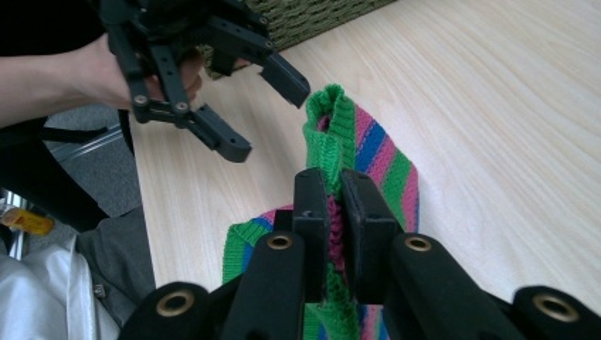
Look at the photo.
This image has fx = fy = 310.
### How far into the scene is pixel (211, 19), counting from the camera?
8.4 inches

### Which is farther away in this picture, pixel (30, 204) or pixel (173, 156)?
pixel (30, 204)

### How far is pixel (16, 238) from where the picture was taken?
45.1 inches

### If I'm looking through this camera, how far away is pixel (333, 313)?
3.8 inches

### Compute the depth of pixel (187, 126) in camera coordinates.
7.5 inches

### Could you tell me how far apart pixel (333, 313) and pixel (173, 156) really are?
10.6 inches

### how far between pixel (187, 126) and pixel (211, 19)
3.2 inches

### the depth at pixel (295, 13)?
13.1 inches

